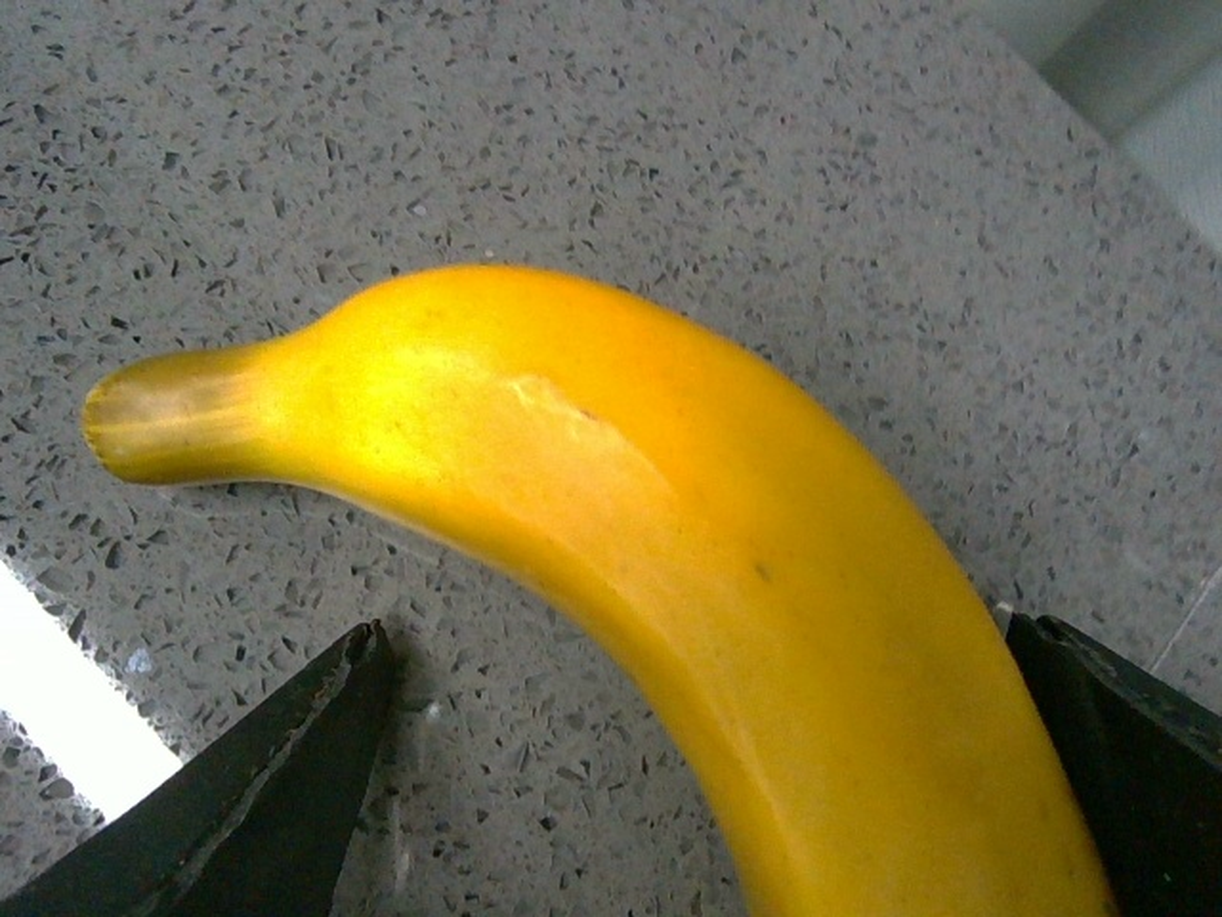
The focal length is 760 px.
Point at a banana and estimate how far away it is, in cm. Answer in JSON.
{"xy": [537, 419], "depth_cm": 8.1}
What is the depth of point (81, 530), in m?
0.102
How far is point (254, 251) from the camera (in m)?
0.116
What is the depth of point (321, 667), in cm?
9.2
